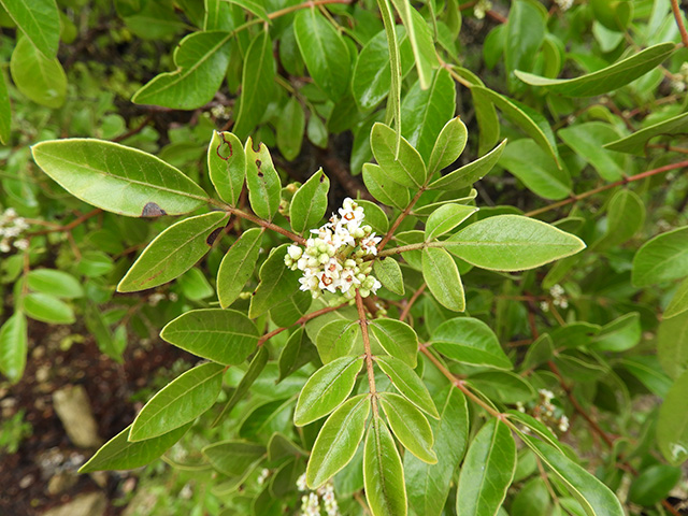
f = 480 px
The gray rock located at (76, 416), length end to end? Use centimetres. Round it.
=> That's around 7 centimetres.
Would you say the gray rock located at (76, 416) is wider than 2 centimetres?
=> yes
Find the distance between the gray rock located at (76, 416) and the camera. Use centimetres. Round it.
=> Somewhere near 50 centimetres.
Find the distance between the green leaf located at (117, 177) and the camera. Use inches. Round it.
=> The depth is 4 inches.
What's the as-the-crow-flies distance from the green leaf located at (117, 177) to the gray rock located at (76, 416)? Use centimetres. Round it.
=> Somewhere around 51 centimetres.
